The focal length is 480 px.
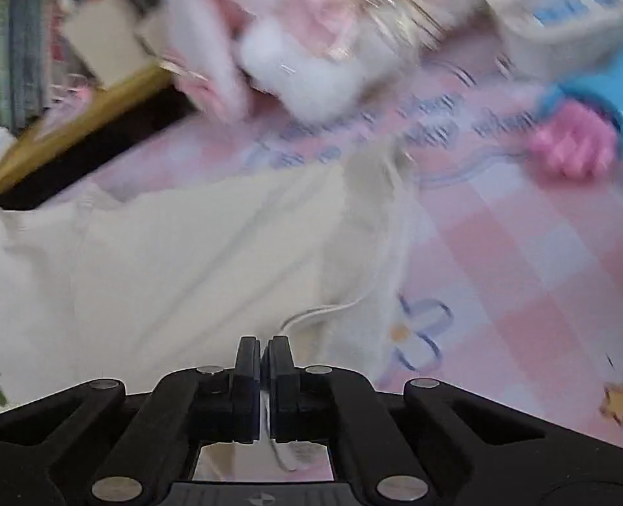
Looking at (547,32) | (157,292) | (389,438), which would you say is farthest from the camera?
(157,292)

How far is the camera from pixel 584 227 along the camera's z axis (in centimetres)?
17.9

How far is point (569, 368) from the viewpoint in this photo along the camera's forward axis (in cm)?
15.2

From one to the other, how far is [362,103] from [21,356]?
0.877 feet

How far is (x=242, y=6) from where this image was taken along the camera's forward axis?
0.244 m

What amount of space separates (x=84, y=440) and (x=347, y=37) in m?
0.236

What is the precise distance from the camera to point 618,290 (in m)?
0.159

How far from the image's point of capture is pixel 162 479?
0.060m

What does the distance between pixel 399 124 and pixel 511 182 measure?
0.253ft

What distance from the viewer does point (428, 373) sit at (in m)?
0.174

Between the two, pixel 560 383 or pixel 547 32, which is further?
pixel 547 32

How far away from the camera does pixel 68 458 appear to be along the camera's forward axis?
0.061 meters

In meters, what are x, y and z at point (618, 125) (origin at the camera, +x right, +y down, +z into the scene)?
(0.138, -0.054, 0.179)

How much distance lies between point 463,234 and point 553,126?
6.6 centimetres

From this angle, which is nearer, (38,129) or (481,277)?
(481,277)

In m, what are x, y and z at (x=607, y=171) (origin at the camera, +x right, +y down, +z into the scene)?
(0.133, -0.034, 0.186)

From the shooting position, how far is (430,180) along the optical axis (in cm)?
22.7

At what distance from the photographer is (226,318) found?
22.5 centimetres

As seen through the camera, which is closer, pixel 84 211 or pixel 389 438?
pixel 389 438

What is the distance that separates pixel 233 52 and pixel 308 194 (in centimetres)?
9.8

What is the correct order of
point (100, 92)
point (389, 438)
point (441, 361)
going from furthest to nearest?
1. point (100, 92)
2. point (441, 361)
3. point (389, 438)

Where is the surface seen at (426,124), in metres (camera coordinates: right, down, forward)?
(0.062, -0.068, 0.250)

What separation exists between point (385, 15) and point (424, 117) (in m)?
0.060
